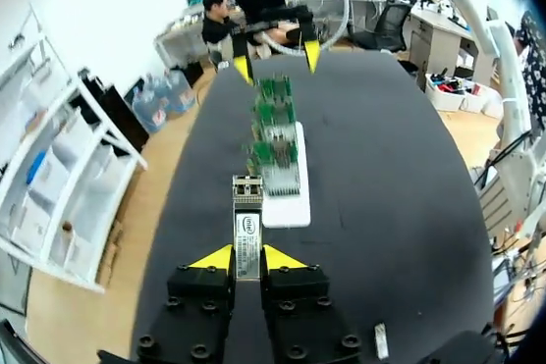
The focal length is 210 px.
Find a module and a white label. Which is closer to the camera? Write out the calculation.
Module: pixel (273, 154), depth ~ 25.0 cm
White label: pixel (247, 242), depth ~ 10.0 cm
Depths: 10.0 < 25.0
Closer: white label
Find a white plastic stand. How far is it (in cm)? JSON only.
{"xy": [282, 211], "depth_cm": 33.8}
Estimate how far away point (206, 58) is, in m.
2.969
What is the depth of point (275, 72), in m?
0.628
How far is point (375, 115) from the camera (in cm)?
41.0
